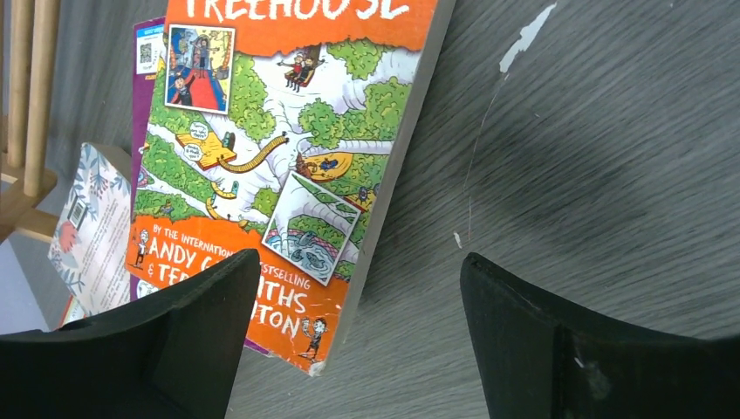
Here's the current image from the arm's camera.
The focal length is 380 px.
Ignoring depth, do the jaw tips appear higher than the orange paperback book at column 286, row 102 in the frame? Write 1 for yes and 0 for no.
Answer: 0.
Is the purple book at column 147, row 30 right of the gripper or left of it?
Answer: It's left for the purple book at column 147, row 30.
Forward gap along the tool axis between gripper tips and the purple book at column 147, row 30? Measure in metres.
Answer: 0.163 m from the fingertips.
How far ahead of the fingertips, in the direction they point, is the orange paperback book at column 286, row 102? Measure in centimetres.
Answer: About 5.9 cm.
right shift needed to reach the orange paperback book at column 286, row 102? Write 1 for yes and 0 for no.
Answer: 0
